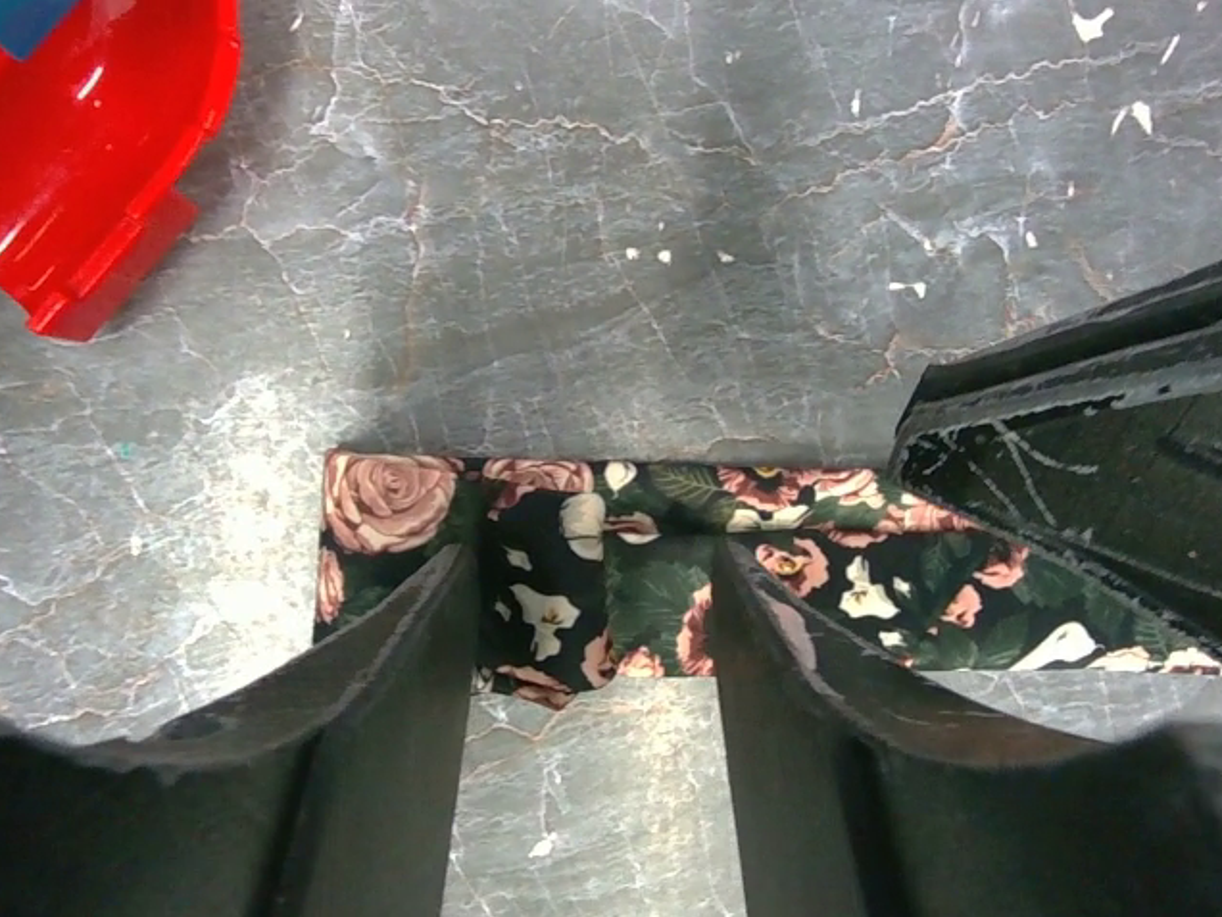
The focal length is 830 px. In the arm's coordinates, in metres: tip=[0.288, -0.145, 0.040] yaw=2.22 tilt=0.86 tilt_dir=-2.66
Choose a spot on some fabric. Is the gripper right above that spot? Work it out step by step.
Fabric: pixel (592, 535)
Spot straight below the gripper: (575, 551)
Error right in the picture ≈ 0.004 m
Error up in the picture ≈ 0.003 m
Picture right, in the arm's axes = (cos(yaw), sin(yaw)) = (cos(2.22), sin(2.22)) = (-0.605, 0.797)
Picture up, in the arm's axes = (-sin(yaw), cos(yaw)) = (-0.797, -0.605)
Move = error right × picture right + error up × picture up = 0.004 × (-0.605, 0.797) + 0.003 × (-0.797, -0.605) = (-0.005, 0.001) m
New position = tip + move = (0.288, -0.145) + (-0.005, 0.001) = (0.283, -0.144) m
Length of the move = √((-0.005)² + 0.001²) = 0.005 m
Lined up (within 0.02 m)? 0.005 < 0.02, so yes
